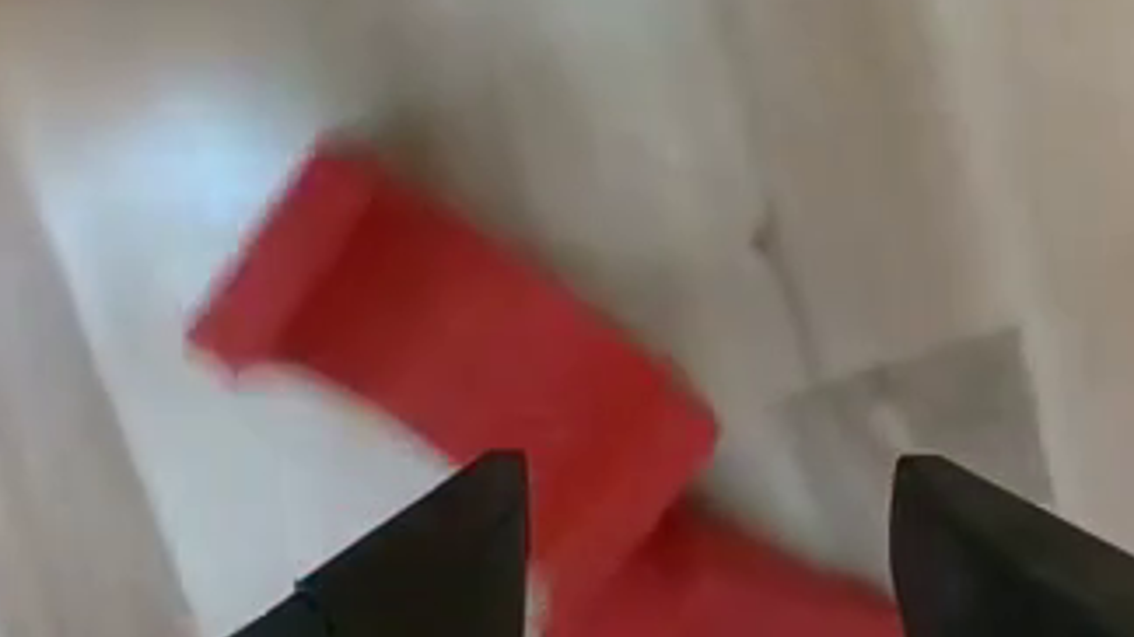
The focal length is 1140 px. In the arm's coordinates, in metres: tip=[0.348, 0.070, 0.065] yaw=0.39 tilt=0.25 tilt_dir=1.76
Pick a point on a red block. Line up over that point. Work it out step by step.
Red block: at (533, 418)
Where the gripper would land: (668, 409)
Error right in the image ~ -0.019 m
Error up in the image ~ -0.001 m
Image right, in the arm's axes = (cos(yaw), sin(yaw)) = (cos(0.39), sin(0.39)) = (0.925, 0.380)
Image up, in the arm's axes = (-sin(yaw), cos(yaw)) = (-0.380, 0.925)
Move = error right * image right + error up * image up = -0.019 * (0.925, 0.380) + (-0.001) * (-0.380, 0.925) = (-0.017, -0.008) m
Target = tip + move = (0.348, 0.070) + (-0.017, -0.008) = (0.331, 0.062) m
Distance to move = sqrt((-0.017)**2 + (-0.008)**2) = 0.019 m
Lined up to begin with (within 0.02 m)? 0.019 < 0.02, so yes
